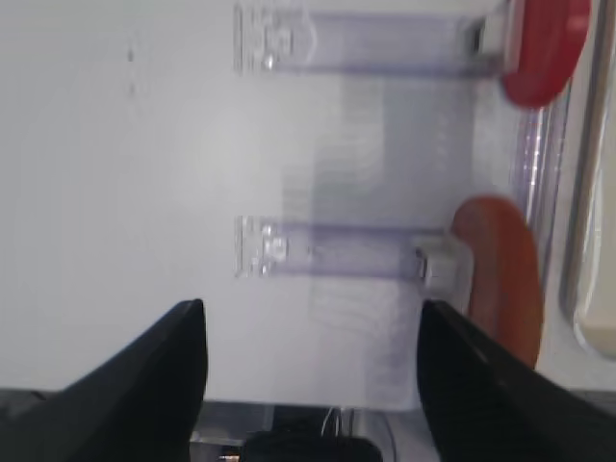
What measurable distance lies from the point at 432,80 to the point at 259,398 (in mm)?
234

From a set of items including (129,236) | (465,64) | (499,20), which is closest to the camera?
(499,20)

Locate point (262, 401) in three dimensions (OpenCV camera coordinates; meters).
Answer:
(-0.032, 0.130, 0.321)

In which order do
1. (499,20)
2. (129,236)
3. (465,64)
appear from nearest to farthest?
(499,20), (465,64), (129,236)

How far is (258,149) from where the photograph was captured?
289 mm

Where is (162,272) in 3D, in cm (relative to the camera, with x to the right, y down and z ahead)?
(-9.5, 4.1, 30.4)

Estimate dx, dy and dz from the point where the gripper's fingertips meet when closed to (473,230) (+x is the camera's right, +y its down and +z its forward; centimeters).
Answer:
(8.1, -1.8, 11.6)

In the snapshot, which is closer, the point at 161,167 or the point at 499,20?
the point at 499,20

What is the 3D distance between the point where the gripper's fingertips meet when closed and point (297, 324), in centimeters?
19.3

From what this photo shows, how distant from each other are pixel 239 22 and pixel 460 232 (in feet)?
0.571

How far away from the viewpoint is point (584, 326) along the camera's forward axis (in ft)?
0.996

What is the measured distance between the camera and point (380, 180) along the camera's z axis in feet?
0.950

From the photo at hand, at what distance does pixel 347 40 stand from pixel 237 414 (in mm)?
258

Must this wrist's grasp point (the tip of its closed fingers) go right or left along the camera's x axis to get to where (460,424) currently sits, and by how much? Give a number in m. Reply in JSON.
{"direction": "right", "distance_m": 0.028}

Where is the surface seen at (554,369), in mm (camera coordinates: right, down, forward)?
(160, 104, 310)

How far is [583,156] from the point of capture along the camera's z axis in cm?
28.1

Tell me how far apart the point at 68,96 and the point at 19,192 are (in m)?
0.069

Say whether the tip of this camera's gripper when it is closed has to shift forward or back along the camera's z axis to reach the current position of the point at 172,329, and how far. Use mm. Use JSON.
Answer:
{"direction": "back", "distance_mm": 23}

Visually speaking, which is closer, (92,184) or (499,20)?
(499,20)

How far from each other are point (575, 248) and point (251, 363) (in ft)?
0.710

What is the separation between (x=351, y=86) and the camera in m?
0.281

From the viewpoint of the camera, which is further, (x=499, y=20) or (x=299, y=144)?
(x=299, y=144)

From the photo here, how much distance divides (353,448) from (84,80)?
0.296 meters

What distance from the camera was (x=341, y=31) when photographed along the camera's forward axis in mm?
276

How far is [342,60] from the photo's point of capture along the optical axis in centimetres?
27.9

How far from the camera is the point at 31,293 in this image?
0.311 m

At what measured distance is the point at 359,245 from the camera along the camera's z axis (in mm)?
297
